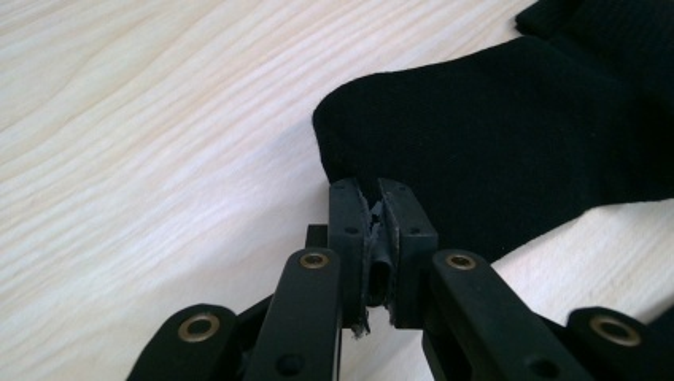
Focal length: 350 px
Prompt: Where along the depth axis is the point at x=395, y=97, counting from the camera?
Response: around 155 millimeters

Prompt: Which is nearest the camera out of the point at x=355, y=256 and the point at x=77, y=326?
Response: the point at x=355, y=256

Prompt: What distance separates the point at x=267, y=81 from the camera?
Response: around 161 millimeters

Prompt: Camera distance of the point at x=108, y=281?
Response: around 130 millimeters

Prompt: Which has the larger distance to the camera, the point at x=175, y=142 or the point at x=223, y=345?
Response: the point at x=175, y=142

